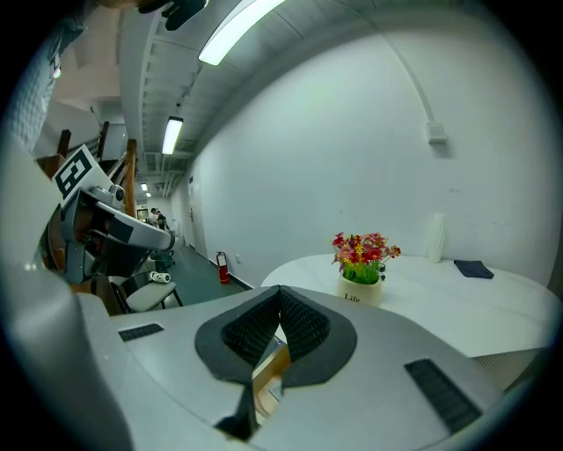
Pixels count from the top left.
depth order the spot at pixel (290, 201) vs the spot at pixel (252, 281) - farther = the spot at pixel (252, 281)
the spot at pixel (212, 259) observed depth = 2370 mm
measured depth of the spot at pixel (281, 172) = 966 mm
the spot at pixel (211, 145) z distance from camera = 1849 mm
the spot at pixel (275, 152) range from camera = 978 mm
